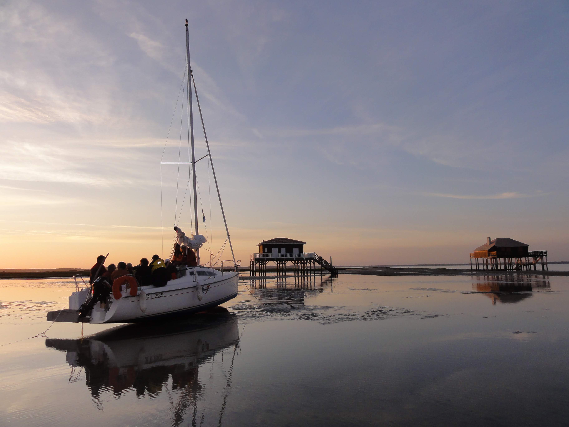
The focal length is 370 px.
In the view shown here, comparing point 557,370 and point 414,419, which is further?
point 557,370

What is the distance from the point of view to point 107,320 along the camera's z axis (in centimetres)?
1181

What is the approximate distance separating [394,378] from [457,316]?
846 centimetres

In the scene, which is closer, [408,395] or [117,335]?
[408,395]

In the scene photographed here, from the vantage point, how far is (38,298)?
26266 millimetres

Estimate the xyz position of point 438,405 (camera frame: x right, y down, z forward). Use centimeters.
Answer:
(237, 294, 569)

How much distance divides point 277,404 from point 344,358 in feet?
9.98

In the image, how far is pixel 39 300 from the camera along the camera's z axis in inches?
965

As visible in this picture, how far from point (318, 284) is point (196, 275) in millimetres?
22407

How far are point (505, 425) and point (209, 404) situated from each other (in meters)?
4.25

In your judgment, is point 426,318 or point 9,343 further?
point 426,318

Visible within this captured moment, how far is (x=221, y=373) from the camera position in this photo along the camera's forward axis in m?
7.60

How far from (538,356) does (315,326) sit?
20.5ft

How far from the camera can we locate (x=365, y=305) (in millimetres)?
17844

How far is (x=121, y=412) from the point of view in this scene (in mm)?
5676

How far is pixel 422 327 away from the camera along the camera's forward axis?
11969 millimetres

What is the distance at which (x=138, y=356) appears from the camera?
30.5 feet

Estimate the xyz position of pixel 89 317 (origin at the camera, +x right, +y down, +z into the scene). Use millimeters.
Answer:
(-6281, 3355, 11938)

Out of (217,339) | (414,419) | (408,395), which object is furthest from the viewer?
(217,339)

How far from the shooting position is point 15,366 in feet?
28.2

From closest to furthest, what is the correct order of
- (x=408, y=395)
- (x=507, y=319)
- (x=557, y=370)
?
(x=408, y=395), (x=557, y=370), (x=507, y=319)

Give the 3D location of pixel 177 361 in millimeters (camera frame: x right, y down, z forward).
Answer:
(-2474, 3426, 8609)

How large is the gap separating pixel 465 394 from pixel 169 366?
5.91m
